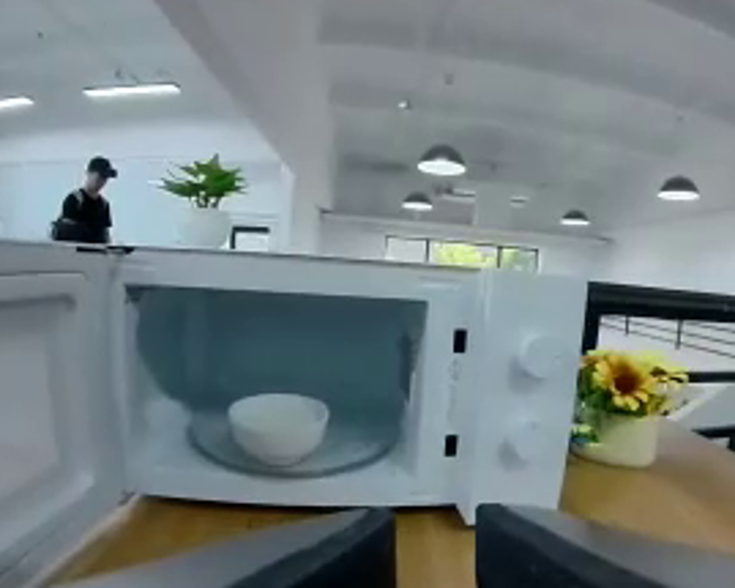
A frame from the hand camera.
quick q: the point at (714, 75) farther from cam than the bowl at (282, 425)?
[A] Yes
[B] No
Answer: A
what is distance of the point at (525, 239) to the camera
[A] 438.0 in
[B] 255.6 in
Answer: B
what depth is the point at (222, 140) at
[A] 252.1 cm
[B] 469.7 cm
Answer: B
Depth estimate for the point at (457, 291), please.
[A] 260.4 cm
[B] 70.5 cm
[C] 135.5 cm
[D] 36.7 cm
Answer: D
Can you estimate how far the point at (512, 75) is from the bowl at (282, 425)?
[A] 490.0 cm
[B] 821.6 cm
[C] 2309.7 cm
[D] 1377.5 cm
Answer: A
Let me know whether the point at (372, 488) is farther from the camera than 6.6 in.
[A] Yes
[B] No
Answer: A
